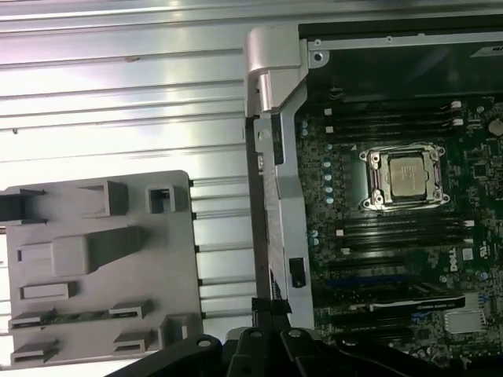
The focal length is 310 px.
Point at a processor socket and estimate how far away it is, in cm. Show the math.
Pixel: (404, 172)
Endpoints: (368, 179), (440, 174)
Apparent size = √((440 − 368)² + (179 − 174)²) = 72 px
Real size ≈ 8.5 cm
Depth = focal length × real size ÷ apparent size = 310 × 8.5 ÷ 72 = 36.6 cm
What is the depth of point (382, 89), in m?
0.34
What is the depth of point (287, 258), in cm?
20.6
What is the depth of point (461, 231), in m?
0.35
